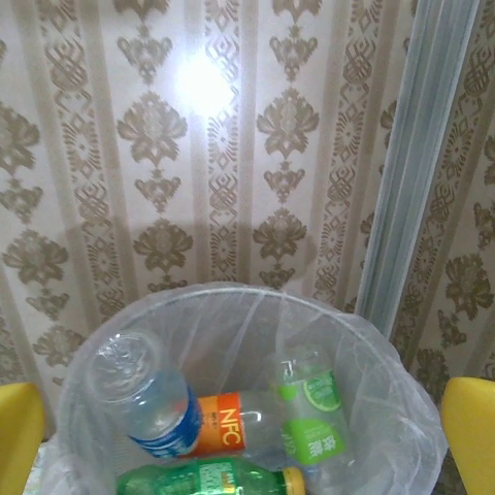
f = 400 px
Measuring the Pocari bottle at (142, 391)'s sideways offset from the gripper along the camera's left-to-right axis, is it positive or negative?
negative

Sorting detections by x ascending, would the Pocari bottle at (142, 391) come after or before an object sitting exactly at the image centre?
before

